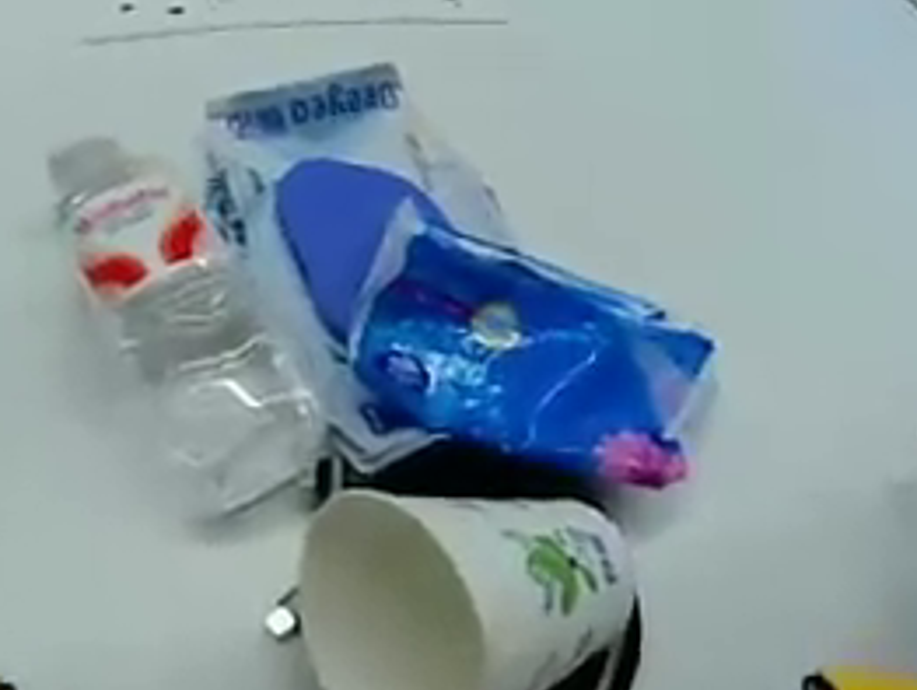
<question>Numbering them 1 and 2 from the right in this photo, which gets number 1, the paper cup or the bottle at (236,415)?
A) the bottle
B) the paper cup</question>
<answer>B)</answer>
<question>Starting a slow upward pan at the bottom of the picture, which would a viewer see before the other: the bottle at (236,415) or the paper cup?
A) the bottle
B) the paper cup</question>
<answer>B)</answer>
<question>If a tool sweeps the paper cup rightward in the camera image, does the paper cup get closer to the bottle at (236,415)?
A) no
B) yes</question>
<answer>A)</answer>
